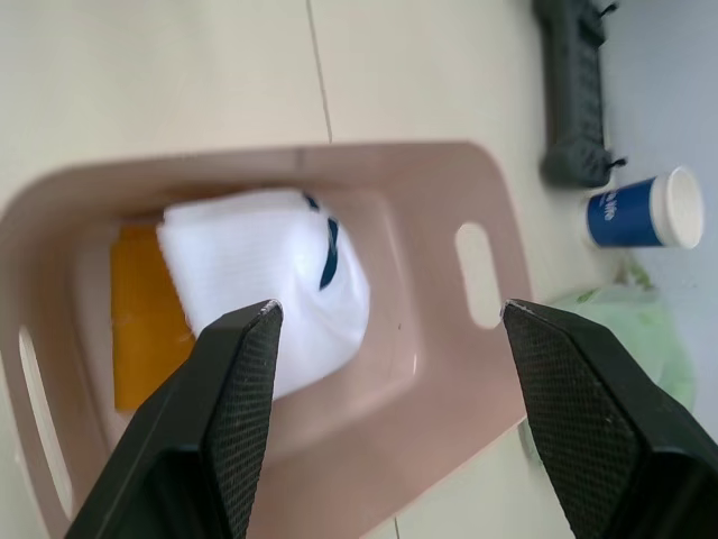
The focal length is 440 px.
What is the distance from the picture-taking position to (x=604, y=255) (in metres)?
0.506

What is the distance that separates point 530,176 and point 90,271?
384 mm

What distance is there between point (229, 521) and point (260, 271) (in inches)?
5.87

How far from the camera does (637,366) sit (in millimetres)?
67

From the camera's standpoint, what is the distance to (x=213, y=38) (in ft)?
0.836

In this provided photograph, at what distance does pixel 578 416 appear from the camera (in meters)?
0.071

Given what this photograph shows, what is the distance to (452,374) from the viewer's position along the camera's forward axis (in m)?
0.301

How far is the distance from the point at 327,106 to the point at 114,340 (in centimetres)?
19.5

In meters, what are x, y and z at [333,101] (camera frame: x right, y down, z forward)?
(-0.017, -0.113, 0.299)

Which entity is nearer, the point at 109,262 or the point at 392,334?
the point at 109,262

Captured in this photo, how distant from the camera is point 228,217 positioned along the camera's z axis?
198mm

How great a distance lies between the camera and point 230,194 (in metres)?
0.232

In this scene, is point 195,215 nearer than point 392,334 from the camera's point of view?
Yes

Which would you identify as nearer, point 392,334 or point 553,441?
point 553,441

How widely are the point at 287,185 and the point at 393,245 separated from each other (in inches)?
3.79

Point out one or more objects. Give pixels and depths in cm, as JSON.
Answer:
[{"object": "mustard-yellow sock", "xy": [139, 326], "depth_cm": 19.6}, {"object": "folded white sock", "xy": [269, 281], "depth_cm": 20.8}]

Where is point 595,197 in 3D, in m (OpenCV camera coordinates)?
(0.260, -0.076, 0.479)

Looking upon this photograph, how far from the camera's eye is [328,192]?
0.289 meters
